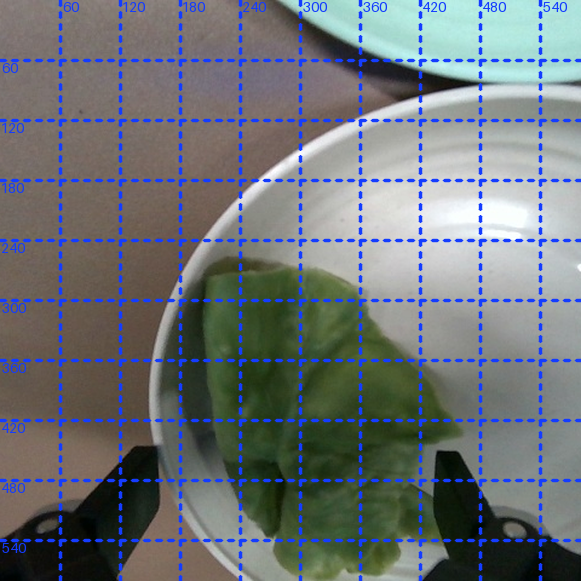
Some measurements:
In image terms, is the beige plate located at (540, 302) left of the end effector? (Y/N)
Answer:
N
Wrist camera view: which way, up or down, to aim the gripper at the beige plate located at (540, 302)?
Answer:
up
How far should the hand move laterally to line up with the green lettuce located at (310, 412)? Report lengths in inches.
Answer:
right 0.2
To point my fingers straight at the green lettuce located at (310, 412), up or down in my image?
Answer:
up
